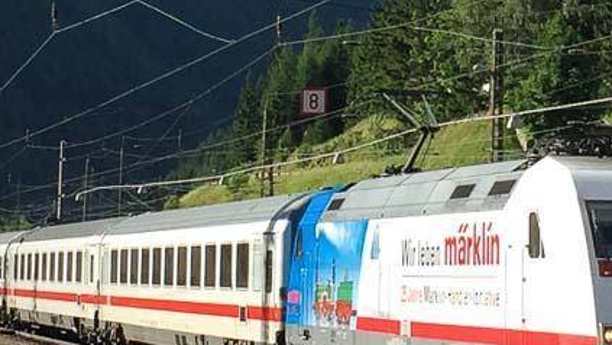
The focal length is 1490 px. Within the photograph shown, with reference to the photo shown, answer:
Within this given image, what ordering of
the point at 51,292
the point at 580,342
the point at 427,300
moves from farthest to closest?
the point at 51,292 > the point at 427,300 > the point at 580,342

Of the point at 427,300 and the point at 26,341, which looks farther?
the point at 26,341

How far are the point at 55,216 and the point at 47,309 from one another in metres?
11.8

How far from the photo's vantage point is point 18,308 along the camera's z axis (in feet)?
175

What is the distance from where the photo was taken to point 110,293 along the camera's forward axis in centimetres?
4018

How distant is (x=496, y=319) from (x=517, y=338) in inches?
26.0

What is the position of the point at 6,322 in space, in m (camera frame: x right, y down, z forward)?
(-10.93, 5.51, 55.84)

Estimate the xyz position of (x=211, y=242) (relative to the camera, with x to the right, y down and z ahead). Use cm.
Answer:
(-196, 148, 3153)

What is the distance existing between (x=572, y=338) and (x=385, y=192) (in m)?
6.90

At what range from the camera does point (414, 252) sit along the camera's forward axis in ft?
69.2

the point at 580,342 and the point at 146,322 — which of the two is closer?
the point at 580,342

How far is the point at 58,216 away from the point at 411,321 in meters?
38.7

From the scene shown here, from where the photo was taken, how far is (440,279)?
65.8ft

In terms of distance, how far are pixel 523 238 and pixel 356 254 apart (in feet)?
19.6

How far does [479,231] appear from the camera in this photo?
18939 mm

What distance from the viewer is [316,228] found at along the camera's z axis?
2562cm

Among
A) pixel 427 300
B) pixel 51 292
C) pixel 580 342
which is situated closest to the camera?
pixel 580 342

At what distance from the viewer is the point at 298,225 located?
26.6 metres

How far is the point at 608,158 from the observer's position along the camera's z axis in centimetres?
1824

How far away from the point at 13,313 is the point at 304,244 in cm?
3045

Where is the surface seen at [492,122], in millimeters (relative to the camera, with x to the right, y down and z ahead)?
(4420, -1189, 35163)

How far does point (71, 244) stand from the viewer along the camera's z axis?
4481 cm
